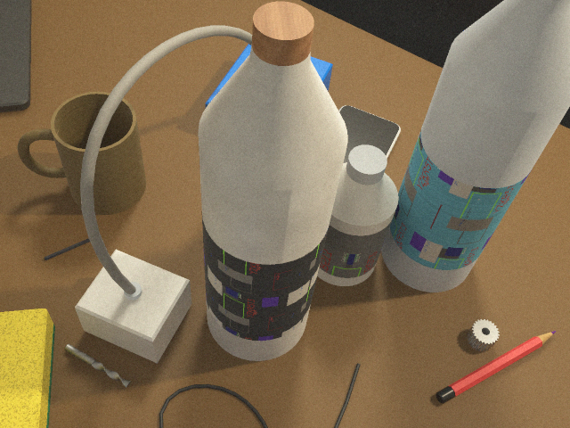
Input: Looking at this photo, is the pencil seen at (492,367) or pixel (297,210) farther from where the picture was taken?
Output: the pencil seen at (492,367)
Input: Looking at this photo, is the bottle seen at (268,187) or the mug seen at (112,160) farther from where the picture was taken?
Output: the mug
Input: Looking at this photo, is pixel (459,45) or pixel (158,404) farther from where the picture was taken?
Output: pixel (158,404)
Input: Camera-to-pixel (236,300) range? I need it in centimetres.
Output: approximately 45.9 centimeters
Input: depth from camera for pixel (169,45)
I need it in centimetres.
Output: approximately 43.5 centimeters
